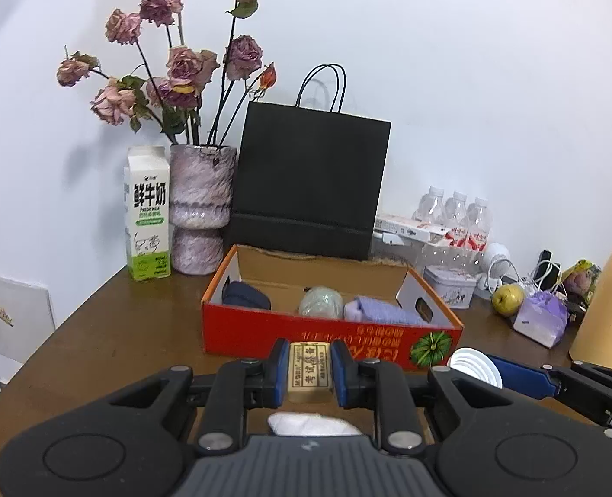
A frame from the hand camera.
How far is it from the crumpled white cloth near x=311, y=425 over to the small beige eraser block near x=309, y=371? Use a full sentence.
The estimated distance from the small beige eraser block near x=309, y=371 to the crumpled white cloth near x=311, y=425 is 17.6 centimetres.

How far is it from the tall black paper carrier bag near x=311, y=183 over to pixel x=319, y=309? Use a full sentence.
The estimated distance from pixel x=319, y=309 to the tall black paper carrier bag near x=311, y=183 is 23.0 centimetres.

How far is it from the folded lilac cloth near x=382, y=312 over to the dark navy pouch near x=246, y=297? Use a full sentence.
The estimated distance from the dark navy pouch near x=246, y=297 to the folded lilac cloth near x=382, y=312 is 18.5 centimetres.

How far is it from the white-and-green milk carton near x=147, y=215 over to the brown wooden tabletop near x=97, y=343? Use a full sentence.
The estimated distance from the brown wooden tabletop near x=97, y=343 to the white-and-green milk carton near x=147, y=215 is 24.3 centimetres.

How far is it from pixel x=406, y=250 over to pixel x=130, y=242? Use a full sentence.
The estimated distance from pixel x=130, y=242 to pixel x=406, y=250 is 50.4 centimetres.

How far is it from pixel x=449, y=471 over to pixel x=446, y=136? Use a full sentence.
The estimated distance from pixel x=446, y=136 to pixel x=449, y=471 is 72.2 centimetres.

